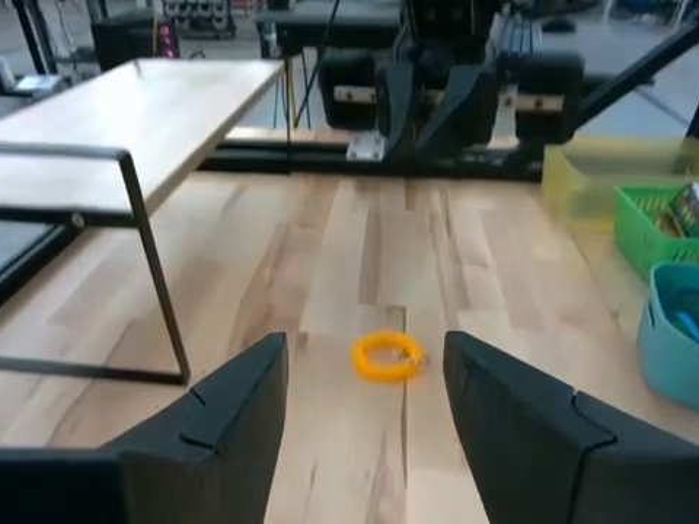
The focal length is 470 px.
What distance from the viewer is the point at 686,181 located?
502 millimetres

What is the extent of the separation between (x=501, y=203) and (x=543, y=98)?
27.0 centimetres

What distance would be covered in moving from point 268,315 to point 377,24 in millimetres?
761

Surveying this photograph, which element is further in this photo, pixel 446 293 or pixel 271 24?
pixel 271 24

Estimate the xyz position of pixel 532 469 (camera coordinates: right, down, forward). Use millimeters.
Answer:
(27, 31, 72)

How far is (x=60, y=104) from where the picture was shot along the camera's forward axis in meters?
0.42

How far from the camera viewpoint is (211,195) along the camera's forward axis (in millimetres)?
590

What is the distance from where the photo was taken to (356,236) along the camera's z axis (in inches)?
20.25

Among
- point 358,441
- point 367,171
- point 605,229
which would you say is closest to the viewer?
point 358,441

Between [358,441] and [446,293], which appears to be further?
[446,293]

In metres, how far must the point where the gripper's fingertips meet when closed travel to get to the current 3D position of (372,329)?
0.28

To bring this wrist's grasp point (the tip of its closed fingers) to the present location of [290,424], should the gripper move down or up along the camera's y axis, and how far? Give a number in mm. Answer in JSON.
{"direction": "down", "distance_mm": 88}

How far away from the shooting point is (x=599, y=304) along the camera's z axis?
0.43 metres

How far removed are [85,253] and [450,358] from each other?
47.8cm

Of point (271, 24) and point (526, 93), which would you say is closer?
point (526, 93)

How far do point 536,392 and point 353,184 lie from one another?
22.12 inches

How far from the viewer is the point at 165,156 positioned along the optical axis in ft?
1.04

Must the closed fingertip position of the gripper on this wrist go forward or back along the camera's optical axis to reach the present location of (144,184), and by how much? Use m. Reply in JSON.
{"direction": "forward", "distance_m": 0.166}

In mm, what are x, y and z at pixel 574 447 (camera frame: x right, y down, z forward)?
(29, 24, 62)

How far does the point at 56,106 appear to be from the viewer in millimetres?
416

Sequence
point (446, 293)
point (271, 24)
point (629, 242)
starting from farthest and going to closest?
point (271, 24)
point (629, 242)
point (446, 293)

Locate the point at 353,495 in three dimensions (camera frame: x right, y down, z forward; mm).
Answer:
(2, 136, 272)

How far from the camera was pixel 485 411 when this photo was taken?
8.6cm

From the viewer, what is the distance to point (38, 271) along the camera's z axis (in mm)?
447

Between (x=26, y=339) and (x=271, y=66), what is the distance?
0.39 metres

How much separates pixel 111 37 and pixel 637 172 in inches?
144.98

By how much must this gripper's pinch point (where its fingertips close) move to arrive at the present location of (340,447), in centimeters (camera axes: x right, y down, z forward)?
(-1.1, 9.8, 18.8)
